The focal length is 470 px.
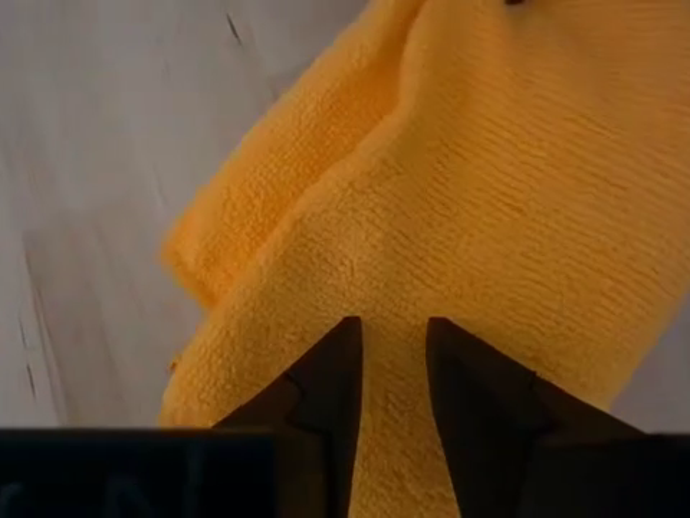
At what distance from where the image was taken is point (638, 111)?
0.103 metres

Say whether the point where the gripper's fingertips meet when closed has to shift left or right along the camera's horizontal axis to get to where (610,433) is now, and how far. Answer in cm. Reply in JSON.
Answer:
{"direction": "right", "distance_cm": 1.9}

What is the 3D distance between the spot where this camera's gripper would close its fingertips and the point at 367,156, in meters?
0.045

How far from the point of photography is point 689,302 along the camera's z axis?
0.114m

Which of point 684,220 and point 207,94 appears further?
point 207,94

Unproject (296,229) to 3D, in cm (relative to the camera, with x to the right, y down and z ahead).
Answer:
(-1.1, -0.7, 10.9)

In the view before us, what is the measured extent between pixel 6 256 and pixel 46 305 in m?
0.020

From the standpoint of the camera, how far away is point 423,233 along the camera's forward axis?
0.108m

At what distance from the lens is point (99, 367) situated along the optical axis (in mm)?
137

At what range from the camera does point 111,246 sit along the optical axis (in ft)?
0.455

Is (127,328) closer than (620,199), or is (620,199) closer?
(620,199)

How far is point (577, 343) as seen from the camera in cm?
10.3

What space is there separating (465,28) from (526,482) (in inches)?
3.86

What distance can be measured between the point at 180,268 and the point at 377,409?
0.060m

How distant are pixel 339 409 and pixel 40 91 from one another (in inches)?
5.55

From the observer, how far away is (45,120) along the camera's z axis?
144 mm

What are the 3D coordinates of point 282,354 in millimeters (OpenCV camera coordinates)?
(-14, 22, 109)

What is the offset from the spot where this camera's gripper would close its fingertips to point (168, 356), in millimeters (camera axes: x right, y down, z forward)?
(-64, 7, 25)

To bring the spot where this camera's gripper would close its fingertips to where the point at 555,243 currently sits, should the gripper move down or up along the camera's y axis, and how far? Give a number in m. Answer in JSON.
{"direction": "up", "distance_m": 0.024}

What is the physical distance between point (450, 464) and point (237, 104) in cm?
10.9

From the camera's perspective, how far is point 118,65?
5.57 inches

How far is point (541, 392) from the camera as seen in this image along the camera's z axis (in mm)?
68

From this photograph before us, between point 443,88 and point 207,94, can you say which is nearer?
point 443,88

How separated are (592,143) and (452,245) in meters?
0.039

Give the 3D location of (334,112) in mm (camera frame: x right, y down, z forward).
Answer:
(-3, -36, 115)
